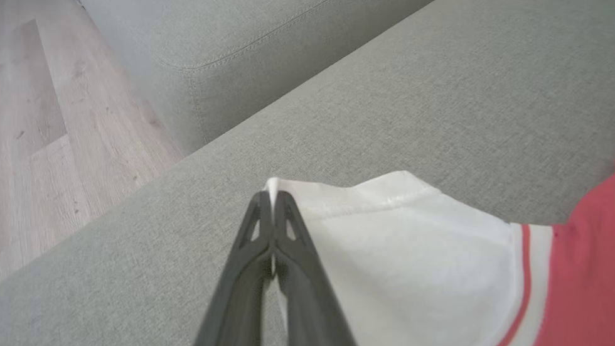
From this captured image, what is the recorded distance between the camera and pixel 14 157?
0.835 meters

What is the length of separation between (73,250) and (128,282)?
0.076 meters

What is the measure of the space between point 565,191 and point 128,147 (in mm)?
888

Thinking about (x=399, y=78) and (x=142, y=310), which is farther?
(x=399, y=78)

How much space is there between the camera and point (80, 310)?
180 millimetres

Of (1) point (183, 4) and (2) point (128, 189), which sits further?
(2) point (128, 189)

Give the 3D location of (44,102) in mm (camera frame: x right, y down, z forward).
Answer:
(-956, -261, 995)

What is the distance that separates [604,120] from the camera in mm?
205

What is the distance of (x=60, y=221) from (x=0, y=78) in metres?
1.024

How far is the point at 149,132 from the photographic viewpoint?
0.822 m

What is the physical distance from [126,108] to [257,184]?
0.895 meters

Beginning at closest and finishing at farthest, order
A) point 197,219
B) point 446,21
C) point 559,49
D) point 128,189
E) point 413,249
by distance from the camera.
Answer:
point 413,249 → point 197,219 → point 559,49 → point 446,21 → point 128,189

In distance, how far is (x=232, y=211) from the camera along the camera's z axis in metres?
0.207

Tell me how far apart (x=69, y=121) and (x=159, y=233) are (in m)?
0.987

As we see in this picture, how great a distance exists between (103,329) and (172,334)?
48 millimetres

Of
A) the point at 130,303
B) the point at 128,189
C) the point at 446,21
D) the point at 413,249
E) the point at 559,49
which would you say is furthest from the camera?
the point at 128,189

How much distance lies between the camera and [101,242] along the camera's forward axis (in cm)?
21.6

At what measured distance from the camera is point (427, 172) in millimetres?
201

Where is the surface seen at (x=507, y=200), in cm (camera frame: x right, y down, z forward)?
(11.1, 1.5, 18.3)

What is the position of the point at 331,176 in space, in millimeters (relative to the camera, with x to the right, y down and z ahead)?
(15, 2, 212)

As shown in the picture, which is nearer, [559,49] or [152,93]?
[559,49]

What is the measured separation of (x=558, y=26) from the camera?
272 millimetres

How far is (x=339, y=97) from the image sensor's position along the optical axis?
0.269 metres
